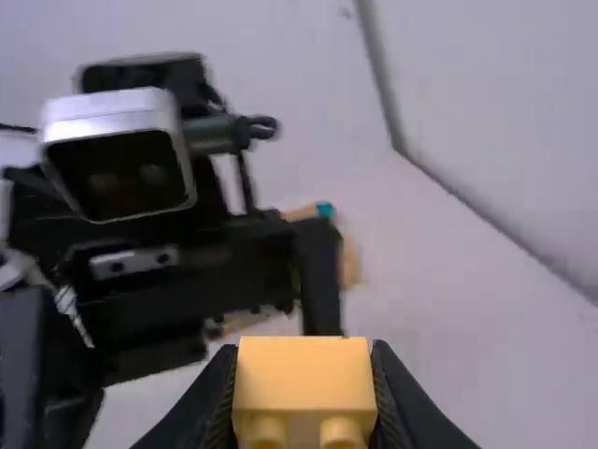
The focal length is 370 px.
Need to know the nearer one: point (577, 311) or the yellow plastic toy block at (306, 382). Closer: the yellow plastic toy block at (306, 382)
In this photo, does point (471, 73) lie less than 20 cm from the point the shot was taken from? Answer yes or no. no
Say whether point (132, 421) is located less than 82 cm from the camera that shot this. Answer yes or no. yes
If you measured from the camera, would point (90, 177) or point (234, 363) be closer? That's point (234, 363).
